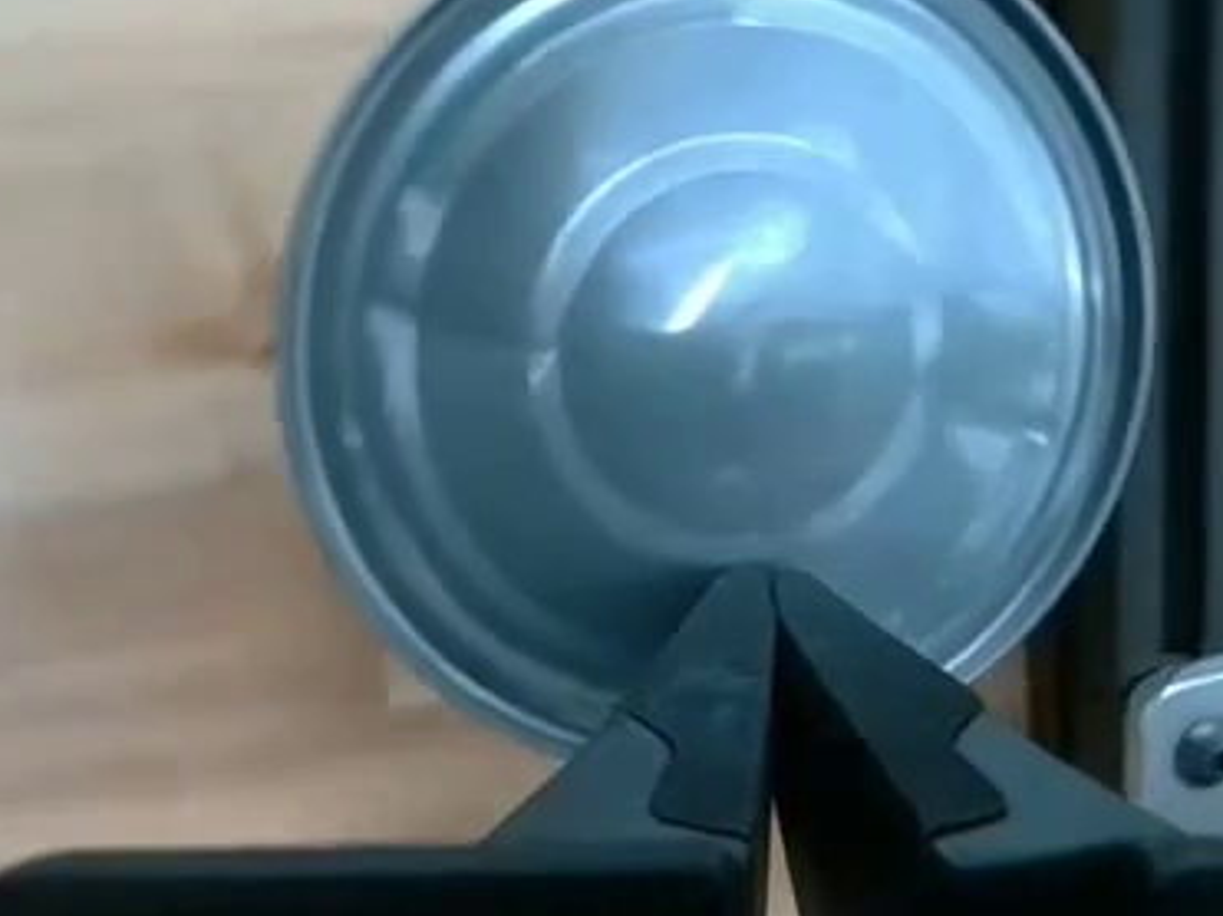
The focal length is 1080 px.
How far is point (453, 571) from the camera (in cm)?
10.9
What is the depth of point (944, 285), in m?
0.11
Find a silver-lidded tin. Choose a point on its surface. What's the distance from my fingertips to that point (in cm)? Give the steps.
Where the fingertips would meet: at (776, 621), depth ~ 10.9 cm
Silver-lidded tin: at (713, 321), depth ~ 10.9 cm
Ahead = object depth - fingertip depth = 10.9 - 10.9 = 0.0 cm
Right of the fingertips ~ -0.6 cm
Down from the fingertips ~ -3.0 cm
Distance = sqrt(ahead**2 + right**2 + down**2) = sqrt(0.0**2 + (-0.6)**2 + (-3.0)**2) = 3.1 cm
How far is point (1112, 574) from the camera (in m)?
0.14
